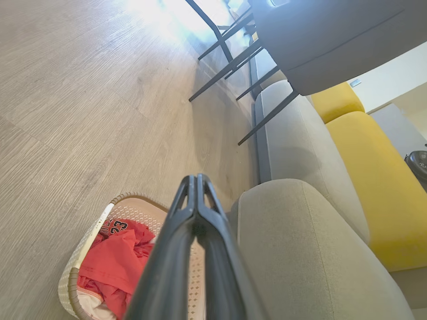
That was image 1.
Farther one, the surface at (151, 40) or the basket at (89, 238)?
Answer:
the surface at (151, 40)
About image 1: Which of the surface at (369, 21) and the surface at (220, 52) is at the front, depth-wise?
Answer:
the surface at (369, 21)
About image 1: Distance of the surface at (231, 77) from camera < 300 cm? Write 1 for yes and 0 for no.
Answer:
1
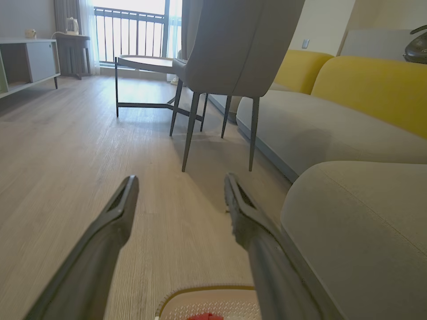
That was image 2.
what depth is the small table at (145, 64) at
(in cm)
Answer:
135 cm
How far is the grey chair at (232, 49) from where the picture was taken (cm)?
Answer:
88 cm
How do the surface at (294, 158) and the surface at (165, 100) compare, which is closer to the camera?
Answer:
the surface at (294, 158)
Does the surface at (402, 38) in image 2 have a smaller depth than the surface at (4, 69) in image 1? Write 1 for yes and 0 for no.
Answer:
0
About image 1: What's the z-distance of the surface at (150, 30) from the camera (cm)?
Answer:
108 cm
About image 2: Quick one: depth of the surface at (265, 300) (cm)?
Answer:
7 cm
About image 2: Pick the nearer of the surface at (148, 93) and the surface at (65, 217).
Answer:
the surface at (65, 217)
